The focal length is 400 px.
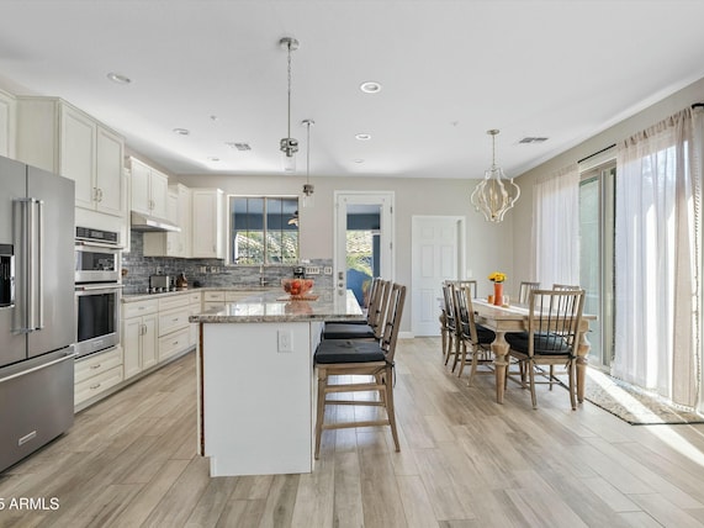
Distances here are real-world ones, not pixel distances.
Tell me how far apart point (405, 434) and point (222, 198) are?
4.79 meters

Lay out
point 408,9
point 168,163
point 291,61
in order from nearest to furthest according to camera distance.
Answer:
point 408,9
point 291,61
point 168,163

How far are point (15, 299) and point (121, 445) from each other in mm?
1110

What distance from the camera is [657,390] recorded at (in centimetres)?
335

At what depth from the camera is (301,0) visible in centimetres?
219

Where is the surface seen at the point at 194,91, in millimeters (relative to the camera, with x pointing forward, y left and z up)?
(3357, 1317, 1439)

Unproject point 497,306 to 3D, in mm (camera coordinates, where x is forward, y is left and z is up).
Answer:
(4146, -1545, -451)

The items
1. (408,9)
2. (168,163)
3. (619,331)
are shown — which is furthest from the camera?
(168,163)

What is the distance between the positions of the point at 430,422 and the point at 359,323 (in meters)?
1.43

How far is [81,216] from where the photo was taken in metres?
3.23

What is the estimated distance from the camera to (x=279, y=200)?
641 cm

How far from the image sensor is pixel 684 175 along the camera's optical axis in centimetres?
310

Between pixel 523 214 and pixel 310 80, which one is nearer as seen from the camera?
pixel 310 80

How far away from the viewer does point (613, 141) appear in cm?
407

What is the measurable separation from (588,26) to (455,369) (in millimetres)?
3353

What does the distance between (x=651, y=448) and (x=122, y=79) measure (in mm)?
4561

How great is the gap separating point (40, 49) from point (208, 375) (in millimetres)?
2507

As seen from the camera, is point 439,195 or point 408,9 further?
point 439,195

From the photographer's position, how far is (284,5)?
2243 mm

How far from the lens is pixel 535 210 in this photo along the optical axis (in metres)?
5.52

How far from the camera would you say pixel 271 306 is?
104 inches

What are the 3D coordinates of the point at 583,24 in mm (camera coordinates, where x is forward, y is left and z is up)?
(2339, -1398, 1445)

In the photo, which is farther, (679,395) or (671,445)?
(679,395)
